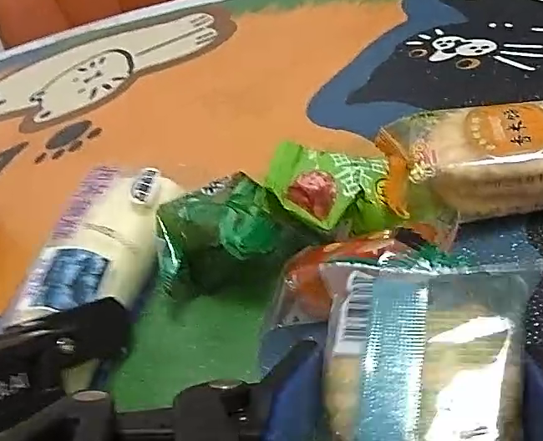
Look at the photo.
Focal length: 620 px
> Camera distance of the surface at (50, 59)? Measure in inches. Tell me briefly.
Estimated at 23.9 inches.
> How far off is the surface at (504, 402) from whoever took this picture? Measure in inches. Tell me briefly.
4.2 inches, roughly.
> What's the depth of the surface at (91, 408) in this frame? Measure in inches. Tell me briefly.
That's 3.7 inches.
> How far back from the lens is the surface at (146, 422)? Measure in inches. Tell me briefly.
Its depth is about 3.9 inches.
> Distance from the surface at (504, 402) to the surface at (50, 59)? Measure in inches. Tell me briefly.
Estimated: 23.8 inches.
